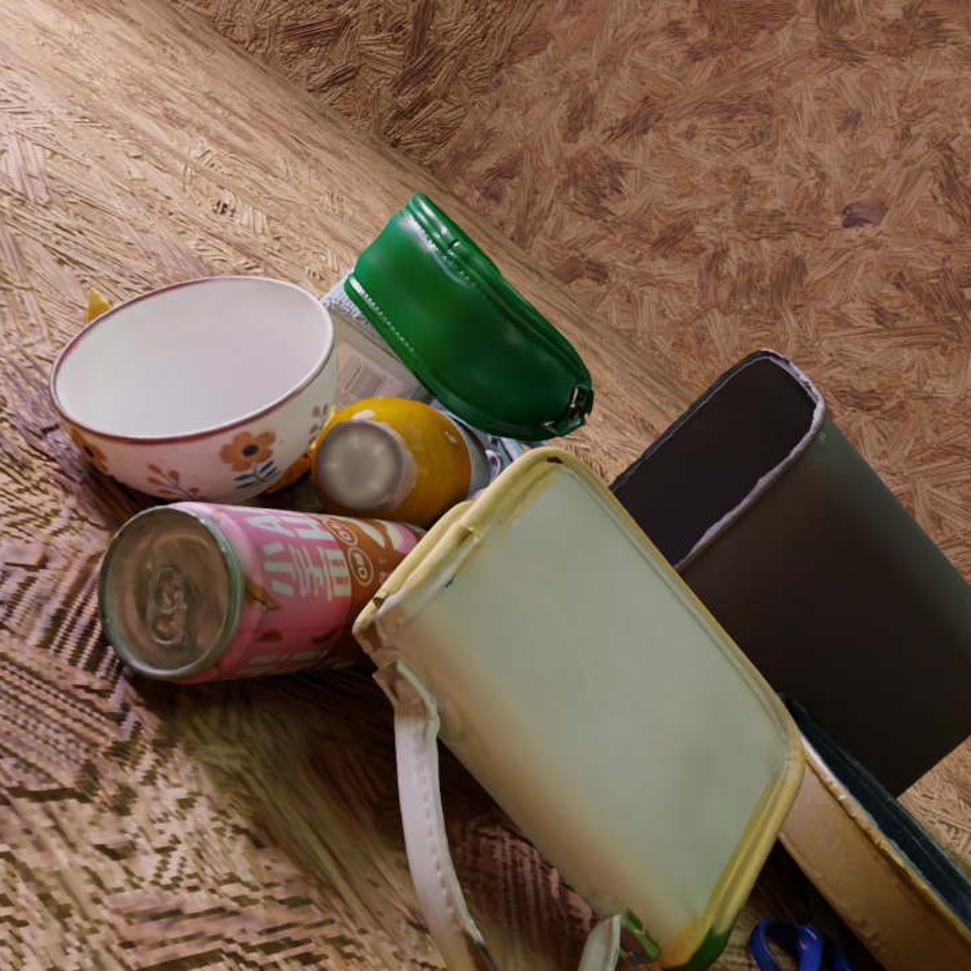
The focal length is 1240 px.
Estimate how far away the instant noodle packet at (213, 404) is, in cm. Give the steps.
Edge pixels: (54, 385), (336, 385)
Actual size ≈ 13.8 cm
Size in the image = 336 - 54 = 282 px
Depth = focal length · actual size / size in the image = 1240 · 13.8 / 282 = 60.7 cm
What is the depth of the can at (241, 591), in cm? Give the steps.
Edge pixels: (99, 570), (375, 593)
Actual size ≈ 10.0 cm
Size in the image = √((375 - 99)² + (593 - 570)²) = 277 px
Depth = focal length · actual size / size in the image = 1240 · 10.0 / 277 = 44.8 cm
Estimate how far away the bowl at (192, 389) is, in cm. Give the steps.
Edge pixels: (50, 387), (336, 387)
Actual size ≈ 11.8 cm
Size in the image = 336 - 50 = 286 px
Depth = focal length · actual size / size in the image = 1240 · 11.8 / 286 = 51.2 cm
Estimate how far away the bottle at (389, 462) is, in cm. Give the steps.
Edge pixels: (312, 463), (489, 463)
Actual size ≈ 8.4 cm
Size in the image = 489 - 312 = 177 px
Depth = focal length · actual size / size in the image = 1240 · 8.4 / 177 = 58.8 cm
